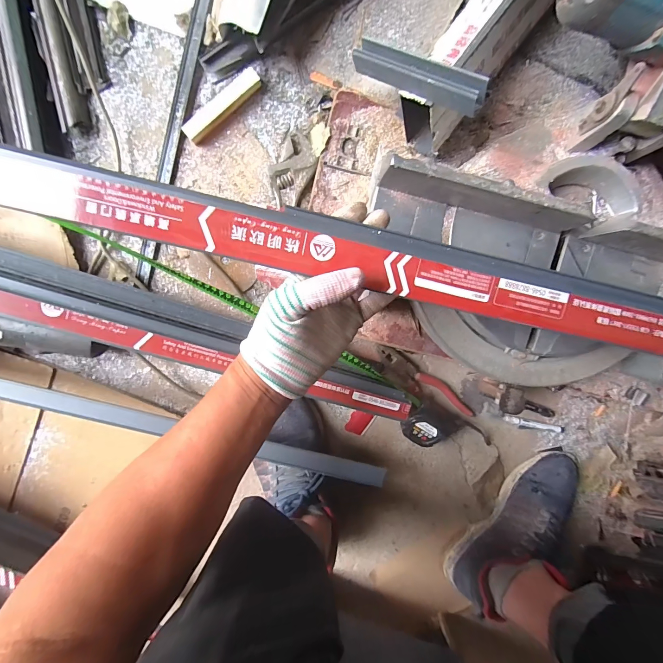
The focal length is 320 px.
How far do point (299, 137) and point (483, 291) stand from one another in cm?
34.2

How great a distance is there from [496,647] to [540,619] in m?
0.331

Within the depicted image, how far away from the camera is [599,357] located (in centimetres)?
43.4

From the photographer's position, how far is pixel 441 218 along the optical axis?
389mm

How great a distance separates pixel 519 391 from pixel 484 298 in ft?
0.636

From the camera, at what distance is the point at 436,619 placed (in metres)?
0.573

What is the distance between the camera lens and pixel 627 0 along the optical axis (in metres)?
0.280

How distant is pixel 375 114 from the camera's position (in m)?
0.443

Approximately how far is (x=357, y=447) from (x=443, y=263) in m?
0.354

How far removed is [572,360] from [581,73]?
374mm

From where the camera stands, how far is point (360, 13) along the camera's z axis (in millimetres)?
442

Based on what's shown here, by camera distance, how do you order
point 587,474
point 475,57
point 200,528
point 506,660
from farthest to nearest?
point 506,660 → point 587,474 → point 475,57 → point 200,528

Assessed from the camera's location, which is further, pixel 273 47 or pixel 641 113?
pixel 273 47

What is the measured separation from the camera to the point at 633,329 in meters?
0.314

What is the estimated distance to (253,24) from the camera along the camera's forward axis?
1.249 ft

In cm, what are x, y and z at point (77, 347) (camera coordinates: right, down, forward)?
(-33.8, 2.2, 43.1)

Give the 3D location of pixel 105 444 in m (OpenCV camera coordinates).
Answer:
(-0.362, 0.181, 0.519)

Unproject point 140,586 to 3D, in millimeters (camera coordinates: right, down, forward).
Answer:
(-124, 165, 210)

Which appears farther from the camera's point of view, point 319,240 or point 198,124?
point 198,124

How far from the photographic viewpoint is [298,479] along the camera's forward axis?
0.454m

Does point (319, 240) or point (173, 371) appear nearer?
point (319, 240)

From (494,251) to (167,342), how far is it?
1.346 ft

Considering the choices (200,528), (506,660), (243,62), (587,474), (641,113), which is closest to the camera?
(200,528)
